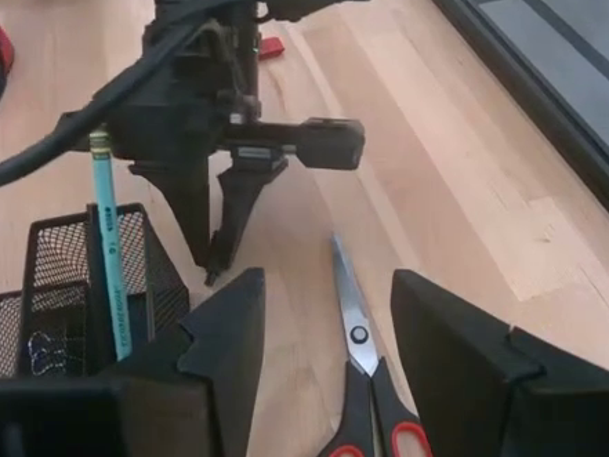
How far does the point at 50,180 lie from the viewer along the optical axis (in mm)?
342

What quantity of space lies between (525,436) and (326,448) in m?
0.204

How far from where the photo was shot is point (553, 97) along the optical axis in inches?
14.79

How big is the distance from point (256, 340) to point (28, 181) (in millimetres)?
330

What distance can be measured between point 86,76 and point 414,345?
1.389 feet

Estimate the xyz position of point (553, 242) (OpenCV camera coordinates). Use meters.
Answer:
(0.174, 0.010, 0.321)

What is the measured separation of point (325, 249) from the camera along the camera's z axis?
315mm

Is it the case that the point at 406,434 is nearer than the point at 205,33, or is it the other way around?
the point at 205,33

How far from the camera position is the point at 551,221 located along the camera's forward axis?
330 millimetres

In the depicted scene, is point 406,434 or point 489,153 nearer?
point 406,434

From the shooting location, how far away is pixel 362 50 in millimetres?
433

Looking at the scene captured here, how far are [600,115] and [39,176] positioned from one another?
6.078ft

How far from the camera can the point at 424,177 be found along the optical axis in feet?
1.152

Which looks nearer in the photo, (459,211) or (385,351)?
(385,351)

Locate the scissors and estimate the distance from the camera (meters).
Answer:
(356, 352), 0.270 meters

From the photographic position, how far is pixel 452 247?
1.041 ft

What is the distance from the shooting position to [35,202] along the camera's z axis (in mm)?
331

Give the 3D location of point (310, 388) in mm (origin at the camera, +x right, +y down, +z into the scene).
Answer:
(3, 93, 262)
